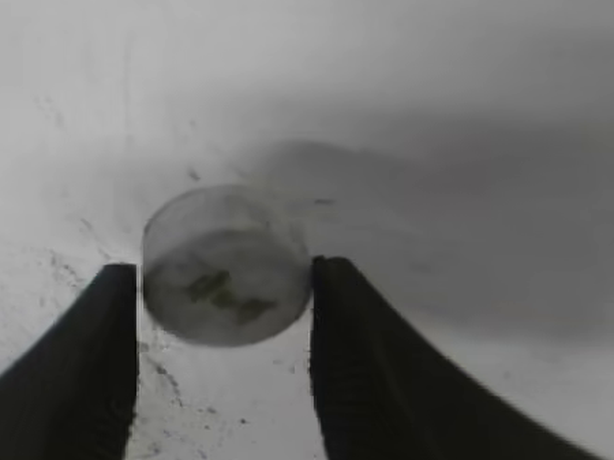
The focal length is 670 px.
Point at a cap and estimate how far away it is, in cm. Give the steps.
Pixel: (228, 268)
Edges: (142, 265), (310, 265)
Size in the image = 310 - 142 = 168 px
Real size: about 2.9 cm
Depth = focal length * real size / size in the image = 670 * 2.9 / 168 = 11.6 cm
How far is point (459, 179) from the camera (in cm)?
12.8
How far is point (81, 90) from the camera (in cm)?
12.8
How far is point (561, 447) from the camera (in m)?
0.068
